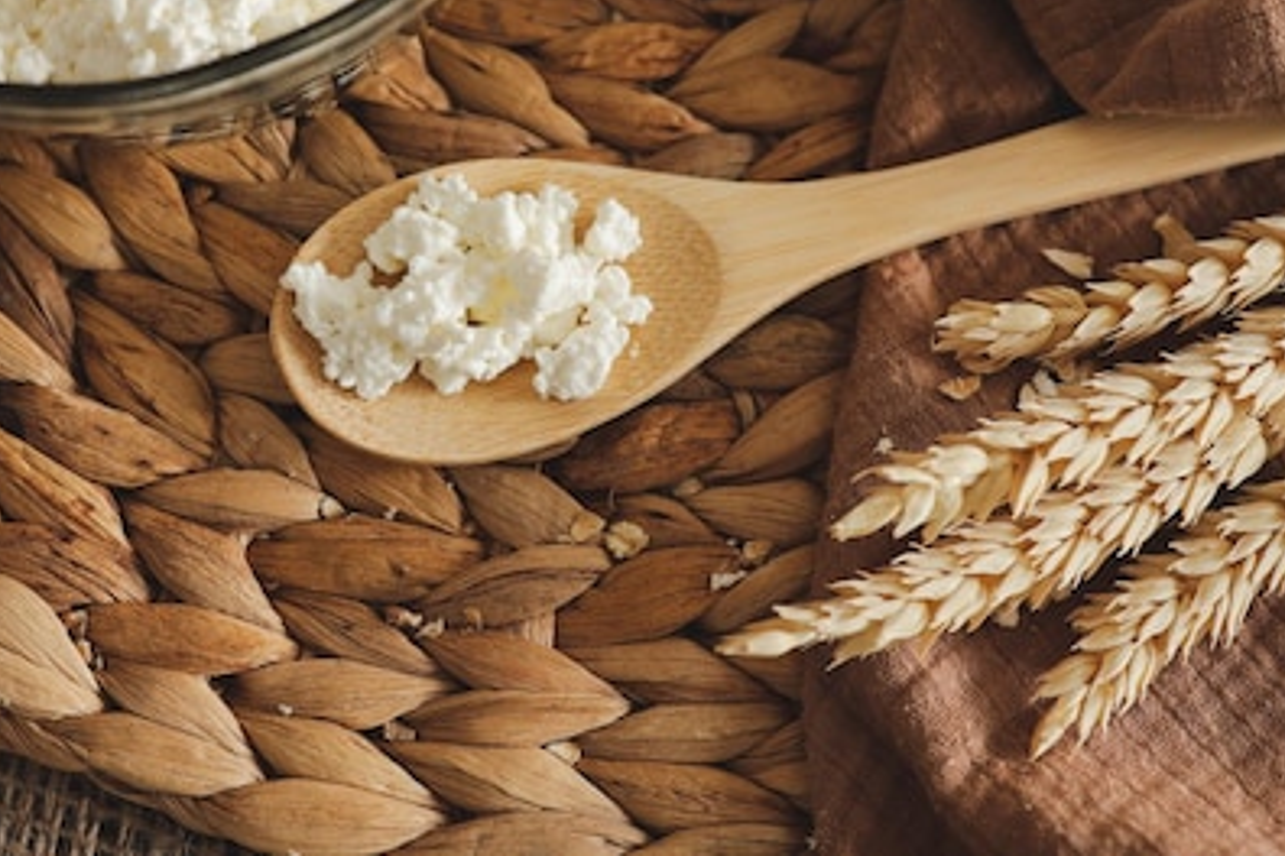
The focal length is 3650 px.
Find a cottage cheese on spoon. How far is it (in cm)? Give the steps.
Pixel: (478, 293)
Edges: (296, 312), (631, 280)
Apparent size = √((631 − 296)² + (312 − 280)²) = 337 px
Actual size ≈ 5.3 cm
Depth = focal length × actual size / apparent size = 3650 × 5.3 / 337 = 57.4 cm
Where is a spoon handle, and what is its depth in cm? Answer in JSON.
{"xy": [962, 196], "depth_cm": 59.4}
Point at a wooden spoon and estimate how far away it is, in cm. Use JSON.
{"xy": [741, 264], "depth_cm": 59.2}
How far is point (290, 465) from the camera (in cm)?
58.9
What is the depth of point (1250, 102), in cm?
58.0
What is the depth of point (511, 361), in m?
0.58
